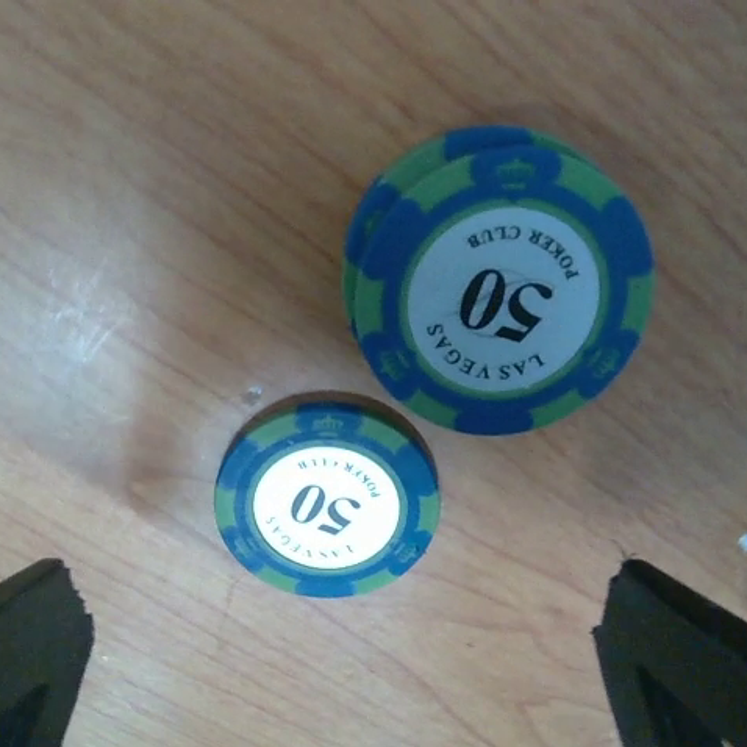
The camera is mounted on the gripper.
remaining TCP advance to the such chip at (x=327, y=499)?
1.7cm.
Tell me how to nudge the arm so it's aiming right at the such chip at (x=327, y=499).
0.3cm to the left / 0.5cm up.
